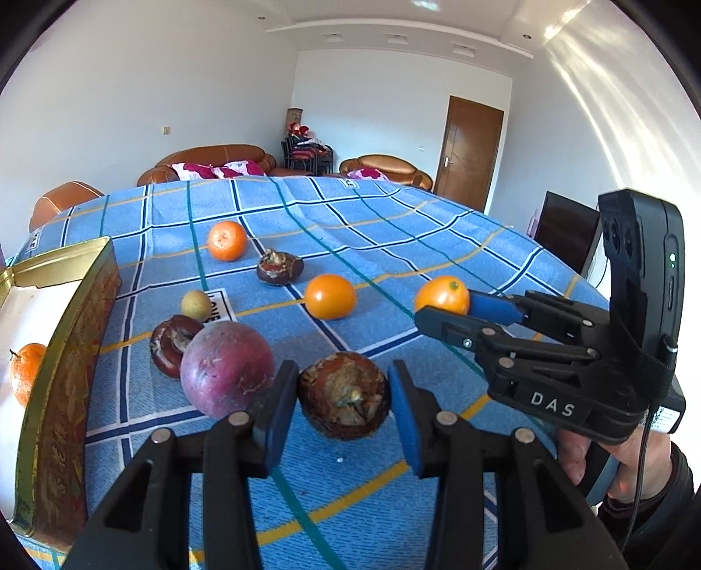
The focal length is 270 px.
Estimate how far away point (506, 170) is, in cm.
320.6
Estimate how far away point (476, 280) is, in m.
0.317
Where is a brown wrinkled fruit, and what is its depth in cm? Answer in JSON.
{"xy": [171, 337], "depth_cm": 13.6}
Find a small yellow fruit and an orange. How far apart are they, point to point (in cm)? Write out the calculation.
Small yellow fruit: pixel (196, 305), depth ≈ 18.1 cm
Orange: pixel (329, 295), depth ≈ 19.9 cm
Offset in the image plane ≈ 10.1 cm
Depth offset = 19.9 − 18.1 = 1.8 cm
Distance = √(offset in the image plane² + depth offset²) = √(10.1² + 1.8²) = 10.3 cm
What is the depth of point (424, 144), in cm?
351.5
